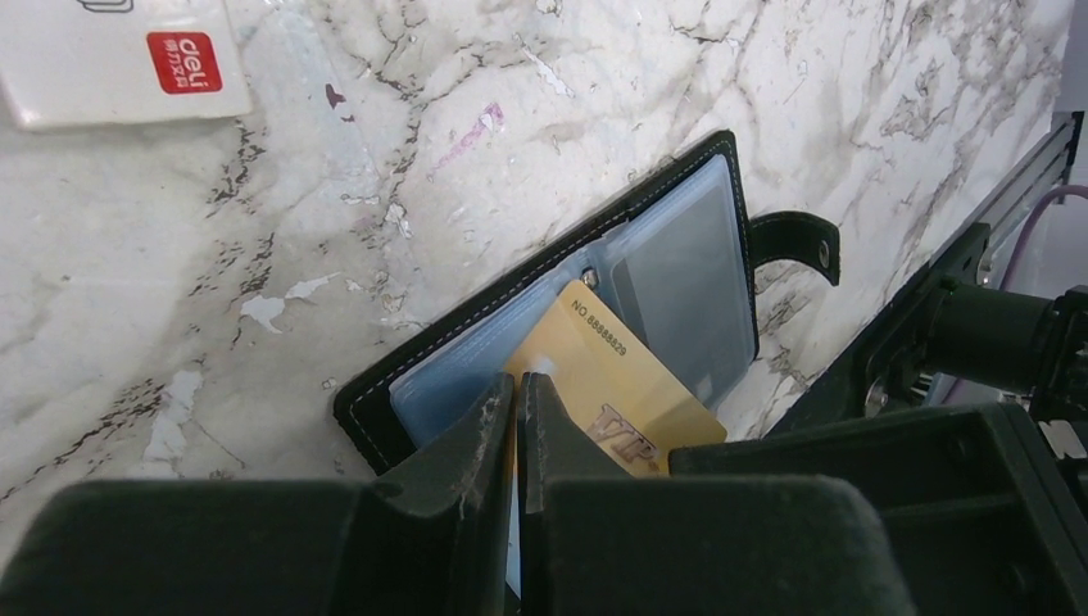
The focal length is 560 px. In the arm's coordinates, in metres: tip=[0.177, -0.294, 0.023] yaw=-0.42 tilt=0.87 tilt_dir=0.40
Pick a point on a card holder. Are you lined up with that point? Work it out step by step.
Card holder: pixel (398, 404)
Going straight down, the gripper lands at: (495, 371)
Error right in the picture ≈ -0.031 m
Error up in the picture ≈ 0.000 m
Picture right, in the arm's axes = (cos(yaw), sin(yaw)) = (cos(-0.42), sin(-0.42)) = (0.913, -0.408)
Picture up, in the arm's axes = (-sin(yaw), cos(yaw)) = (0.408, 0.913)
Move = error right × picture right + error up × picture up = -0.031 × (0.913, -0.408) + 0.000 × (0.408, 0.913) = (-0.028, 0.013) m
New position = tip + move = (0.177, -0.294) + (-0.028, 0.013) = (0.149, -0.281) m
Length of the move = √((-0.028)² + 0.013²) = 0.031 m
Lined up (within 0.02 m)? 0.031 ≥ 0.02, so no
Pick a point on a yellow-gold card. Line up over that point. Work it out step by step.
Yellow-gold card: pixel (629, 403)
Going straight down, the gripper lands at: (495, 371)
Error right in the picture ≈ 0.040 m
Error up in the picture ≈ -0.016 m
Picture right, in the arm's axes = (cos(yaw), sin(yaw)) = (cos(-0.42), sin(-0.42)) = (0.913, -0.408)
Picture up, in the arm's axes = (-sin(yaw), cos(yaw)) = (0.408, 0.913)
Move = error right × picture right + error up × picture up = 0.040 × (0.913, -0.408) + (-0.016) × (0.408, 0.913) = (0.030, -0.031) m
New position = tip + move = (0.177, -0.294) + (0.030, -0.031) = (0.207, -0.325) m
Length of the move = √(0.030² + (-0.031)²) = 0.043 m
Lined up before moving (within 0.02 m)? 0.043 ≥ 0.02, so no
